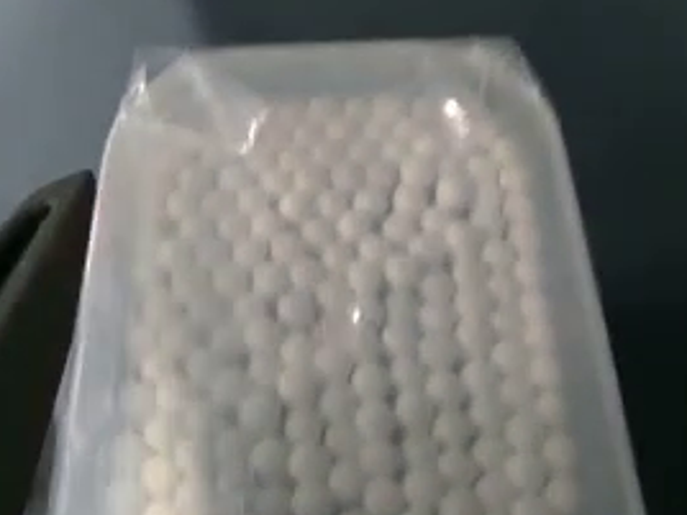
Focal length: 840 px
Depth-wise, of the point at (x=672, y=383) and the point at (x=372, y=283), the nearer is the point at (x=372, y=283).
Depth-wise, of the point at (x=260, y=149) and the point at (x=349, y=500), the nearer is the point at (x=349, y=500).
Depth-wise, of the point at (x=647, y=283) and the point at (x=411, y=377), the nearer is the point at (x=411, y=377).
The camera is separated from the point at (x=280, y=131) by 11.4 centimetres.
